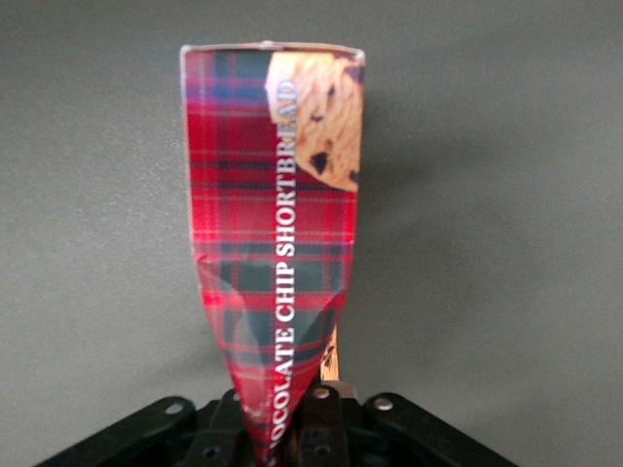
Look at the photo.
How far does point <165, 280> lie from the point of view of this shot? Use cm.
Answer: approximately 18.5 centimeters
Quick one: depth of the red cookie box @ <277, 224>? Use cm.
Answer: approximately 8.3 centimeters
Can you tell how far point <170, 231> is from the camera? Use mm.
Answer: approximately 180 millimeters
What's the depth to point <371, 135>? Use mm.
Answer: approximately 174 millimeters
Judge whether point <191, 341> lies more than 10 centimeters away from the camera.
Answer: yes
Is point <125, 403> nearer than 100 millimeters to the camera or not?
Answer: no
